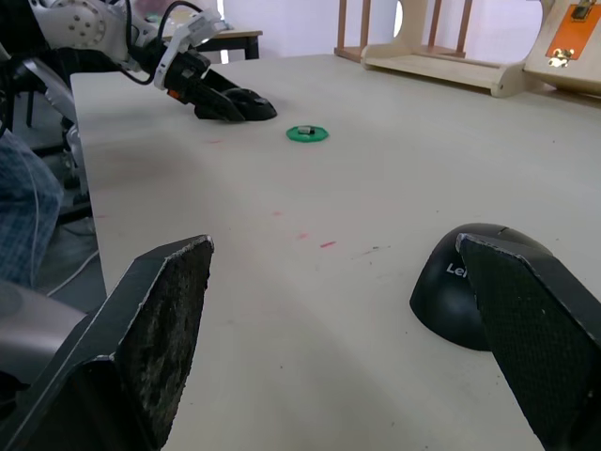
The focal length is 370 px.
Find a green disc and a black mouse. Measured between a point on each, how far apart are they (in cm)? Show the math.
Green disc: pixel (303, 133), depth: about 42.5 cm
Black mouse: pixel (255, 108), depth: about 46.8 cm
Offset across the image: about 7.4 cm
Depth offset = 46.8 - 42.5 = 4.3 cm
Distance = sqrt(offset across the image^2 + depth offset^2) = sqrt(7.4^2 + 4.3^2) = 8.6 cm
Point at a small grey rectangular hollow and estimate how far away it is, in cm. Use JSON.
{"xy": [146, 314], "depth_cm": 6.4}
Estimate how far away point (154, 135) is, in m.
0.43
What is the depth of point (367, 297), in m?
0.20
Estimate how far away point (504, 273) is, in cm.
8.0
